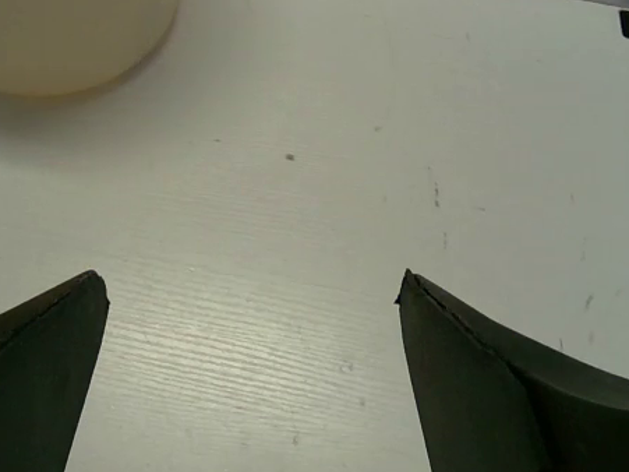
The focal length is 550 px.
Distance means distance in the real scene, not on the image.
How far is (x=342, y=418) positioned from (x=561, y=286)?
182mm

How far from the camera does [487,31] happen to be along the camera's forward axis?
1.575ft

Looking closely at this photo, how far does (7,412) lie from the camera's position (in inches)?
3.63

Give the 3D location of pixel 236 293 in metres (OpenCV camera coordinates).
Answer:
(-0.052, 0.038, 0.362)

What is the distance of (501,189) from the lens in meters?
0.42

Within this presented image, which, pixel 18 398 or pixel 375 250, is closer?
pixel 18 398

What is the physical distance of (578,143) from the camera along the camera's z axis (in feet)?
1.46

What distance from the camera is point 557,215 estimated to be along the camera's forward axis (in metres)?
0.42

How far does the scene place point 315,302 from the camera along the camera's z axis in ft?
1.21

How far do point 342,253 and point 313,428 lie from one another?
11.7cm

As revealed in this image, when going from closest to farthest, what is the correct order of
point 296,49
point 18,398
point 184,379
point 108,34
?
point 18,398 → point 184,379 → point 108,34 → point 296,49

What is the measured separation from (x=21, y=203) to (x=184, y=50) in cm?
17.4

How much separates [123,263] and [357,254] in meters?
0.16

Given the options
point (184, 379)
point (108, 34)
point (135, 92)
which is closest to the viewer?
point (184, 379)

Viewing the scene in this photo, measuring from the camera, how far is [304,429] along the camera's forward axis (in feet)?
1.10

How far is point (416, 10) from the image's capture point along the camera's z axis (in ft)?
1.57

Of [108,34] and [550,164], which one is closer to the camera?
[108,34]

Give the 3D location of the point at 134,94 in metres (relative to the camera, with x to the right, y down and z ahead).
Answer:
(-0.139, -0.109, 0.410)

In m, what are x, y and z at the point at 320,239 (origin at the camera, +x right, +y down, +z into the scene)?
(0.003, 0.002, 0.385)

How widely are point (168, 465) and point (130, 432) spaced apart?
0.03 meters

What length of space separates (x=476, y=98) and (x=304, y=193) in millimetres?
169

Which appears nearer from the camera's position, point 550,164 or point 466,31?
point 550,164

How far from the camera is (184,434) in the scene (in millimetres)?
325
